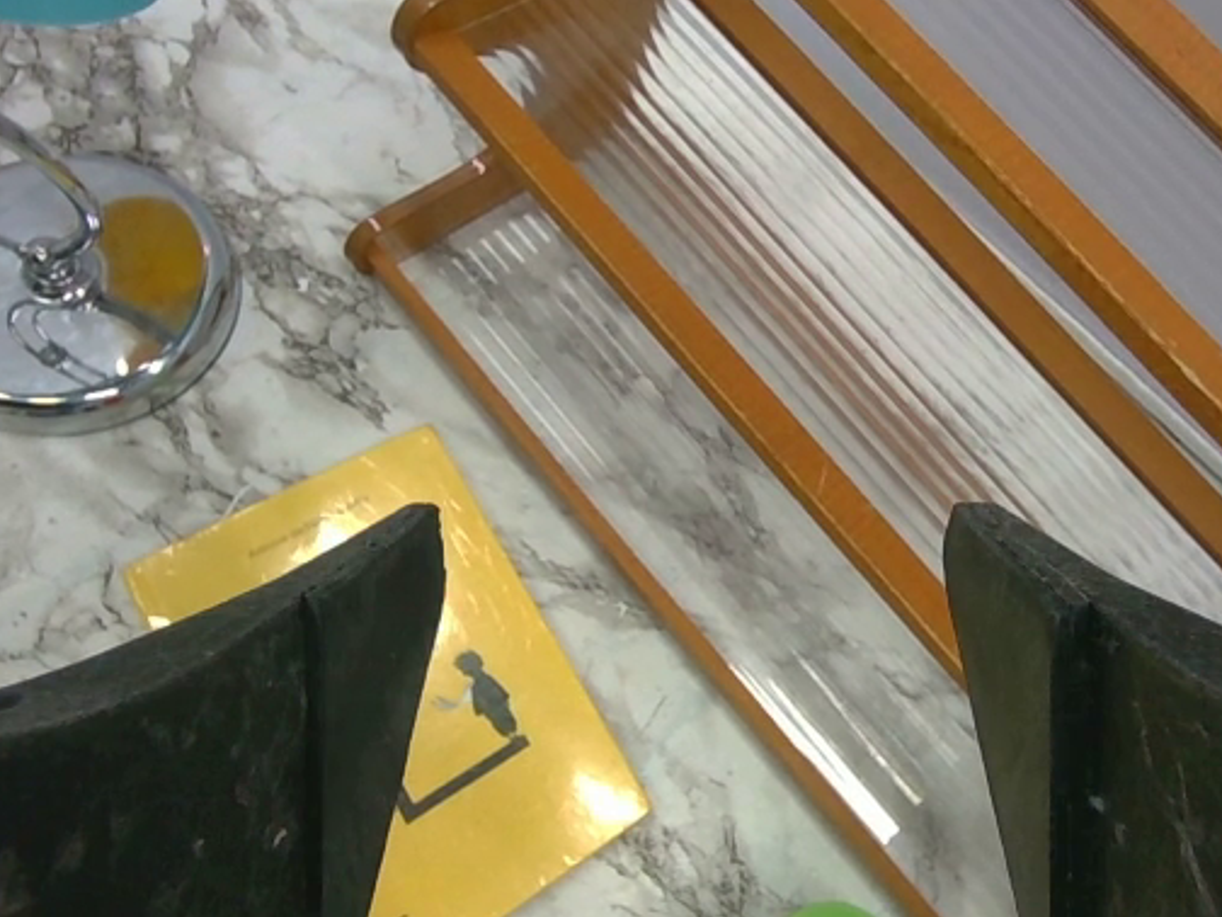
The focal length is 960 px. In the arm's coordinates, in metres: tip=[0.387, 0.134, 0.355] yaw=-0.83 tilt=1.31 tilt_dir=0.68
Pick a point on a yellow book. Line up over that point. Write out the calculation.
Yellow book: pixel (517, 787)
Spot straight below the gripper: (543, 727)
Gap right in the image ≈ -0.009 m
Gap up in the image ≈ -0.025 m
Image right, in the arm's axes = (cos(yaw), sin(yaw)) = (cos(-0.83), sin(-0.83)) = (0.675, -0.738)
Image up, in the arm's axes = (-sin(yaw), cos(yaw)) = (0.738, 0.675)
Move = gap right × image right + gap up × image up = -0.009 × (0.675, -0.738) + (-0.025) × (0.738, 0.675) = (-0.025, -0.010) m
New position = tip + move = (0.387, 0.134) + (-0.025, -0.010) = (0.362, 0.124) m
Distance to move = √((-0.025)² + (-0.010)²) = 0.027 m
Already lined up (within 0.02 m)? 0.027 ≥ 0.02, so no
